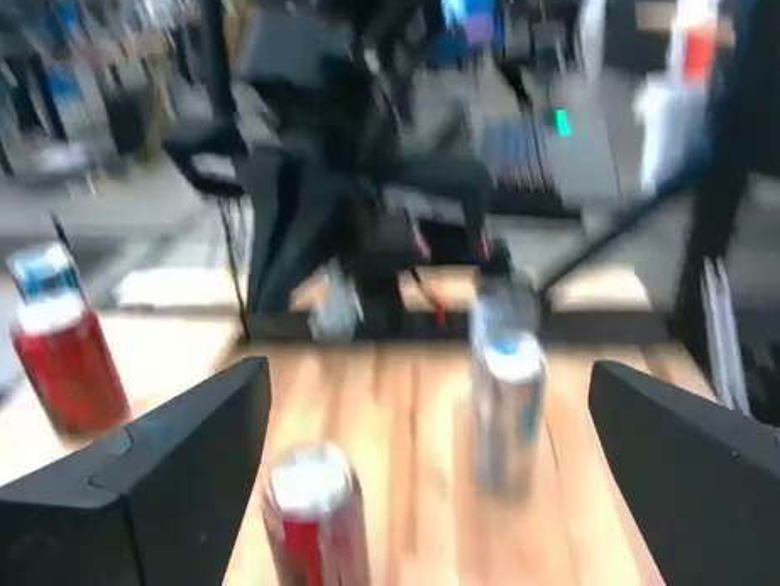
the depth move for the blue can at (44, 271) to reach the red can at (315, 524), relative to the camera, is closer
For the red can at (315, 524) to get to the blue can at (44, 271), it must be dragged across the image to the left.
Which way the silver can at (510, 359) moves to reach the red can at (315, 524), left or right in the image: left.
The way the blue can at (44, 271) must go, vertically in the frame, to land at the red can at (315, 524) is down.
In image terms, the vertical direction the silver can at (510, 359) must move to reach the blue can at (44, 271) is up.
